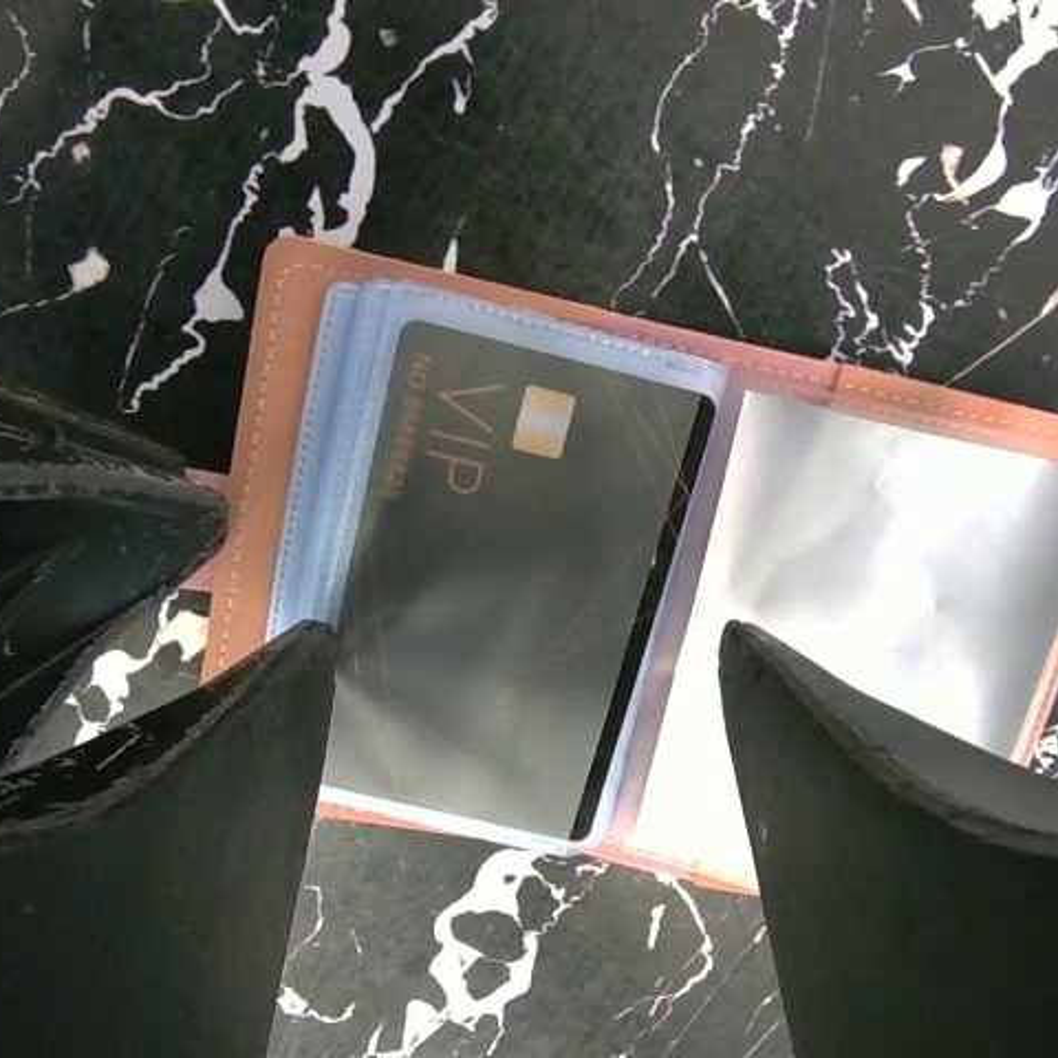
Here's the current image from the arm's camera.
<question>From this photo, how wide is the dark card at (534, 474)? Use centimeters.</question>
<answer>roughly 5.4 cm</answer>
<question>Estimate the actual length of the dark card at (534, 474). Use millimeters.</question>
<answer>roughly 85 mm</answer>
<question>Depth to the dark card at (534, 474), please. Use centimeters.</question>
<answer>roughly 14.7 cm</answer>
